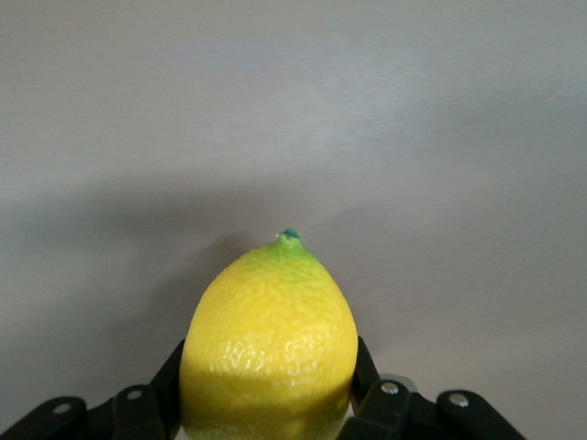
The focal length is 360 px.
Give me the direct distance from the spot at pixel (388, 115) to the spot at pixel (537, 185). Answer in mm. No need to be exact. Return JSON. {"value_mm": 95}
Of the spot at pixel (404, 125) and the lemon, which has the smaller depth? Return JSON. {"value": "lemon"}
